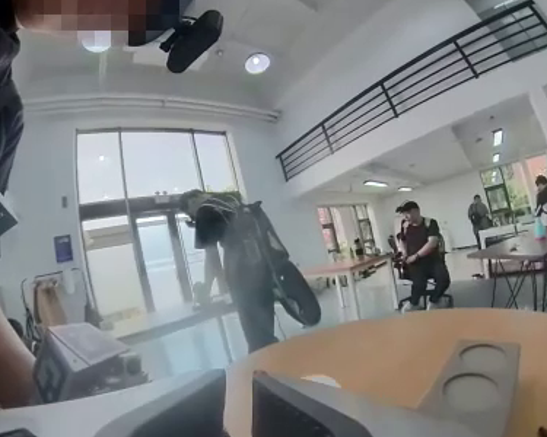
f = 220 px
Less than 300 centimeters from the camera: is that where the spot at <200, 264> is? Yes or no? no
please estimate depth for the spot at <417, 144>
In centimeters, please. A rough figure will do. 501 centimeters from the camera.
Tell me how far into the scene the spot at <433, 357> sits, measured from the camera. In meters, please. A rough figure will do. About 0.51 meters.
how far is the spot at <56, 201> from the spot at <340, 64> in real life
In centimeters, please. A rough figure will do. That's roughly 812 centimeters.
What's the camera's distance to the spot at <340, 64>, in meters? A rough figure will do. 5.82 meters or so.
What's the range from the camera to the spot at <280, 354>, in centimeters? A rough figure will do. 77 centimeters from the camera.
